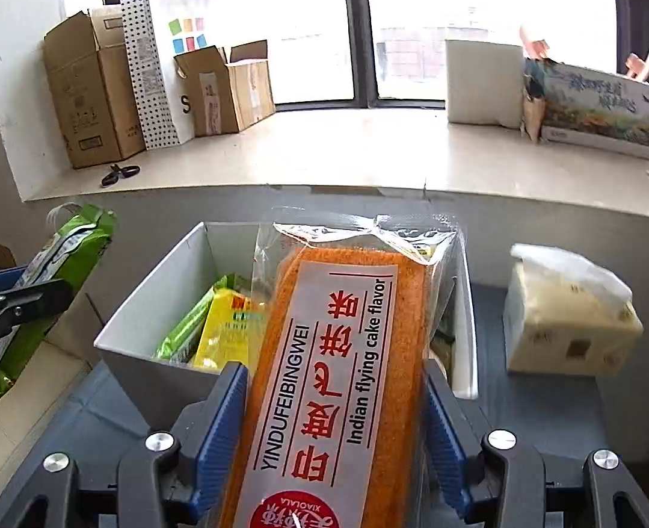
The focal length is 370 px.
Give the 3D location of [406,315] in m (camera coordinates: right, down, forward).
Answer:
(0.027, 0.017, 0.120)

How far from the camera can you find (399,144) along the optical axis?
585 mm

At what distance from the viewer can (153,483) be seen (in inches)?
2.33

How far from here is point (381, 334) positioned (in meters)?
0.117

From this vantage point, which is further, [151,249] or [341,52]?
[341,52]

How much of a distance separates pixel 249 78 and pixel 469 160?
579 millimetres

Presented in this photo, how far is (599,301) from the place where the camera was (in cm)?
28.0

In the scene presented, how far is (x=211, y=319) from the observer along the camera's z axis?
13.75 inches

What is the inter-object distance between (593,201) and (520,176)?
10.8 centimetres

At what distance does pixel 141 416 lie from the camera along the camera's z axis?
1.084ft

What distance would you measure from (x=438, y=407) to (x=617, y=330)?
0.299m

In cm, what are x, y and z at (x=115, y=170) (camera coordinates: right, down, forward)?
(-43.6, -19.7, 66.9)

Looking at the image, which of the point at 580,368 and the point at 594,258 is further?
the point at 594,258

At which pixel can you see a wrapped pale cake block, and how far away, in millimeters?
(568, 321), 281 millimeters

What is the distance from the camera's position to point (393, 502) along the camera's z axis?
0.087m

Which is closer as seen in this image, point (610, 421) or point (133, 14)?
point (610, 421)

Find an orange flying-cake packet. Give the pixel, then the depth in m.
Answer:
[334,400], 0.106 m

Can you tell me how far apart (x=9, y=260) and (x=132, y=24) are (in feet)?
2.717

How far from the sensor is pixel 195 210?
533mm
